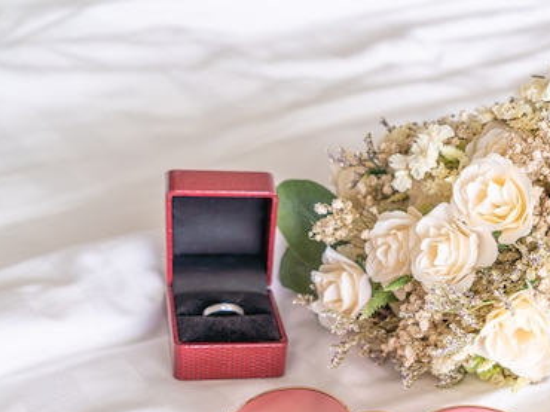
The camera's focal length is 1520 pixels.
[request] What's the straight distance from the open ring box @ (x=222, y=274) over to the flower bouquet @ (x=515, y=237)? A rough figure will do. Say it as you would aloud.
[reply] fifteen centimetres
[request] Depth to the open ring box @ (x=222, y=274), please. A rough figure will do. Say it as you would aloud.
[reply] seventy-one centimetres
[request] How far is the flower bouquet @ (x=515, y=237) from me, looking through this camera? A rough figure will do. Say it as you would aloud.
[reply] sixty-three centimetres
[request] how far behind the surface at (x=67, y=308), depth-wise, is the surface at (x=185, y=20)? A rough figure will do. Say it as you would aloud.
[reply] twenty-six centimetres
[request] depth of the surface at (x=347, y=119)
A rough figure will do. Say it as you would aloud.
[reply] eighty-six centimetres
[request] I want to know how far the surface at (x=537, y=281) is from the camera. A rough figure will do. Say it as you would aloud.
[reply] sixty-four centimetres
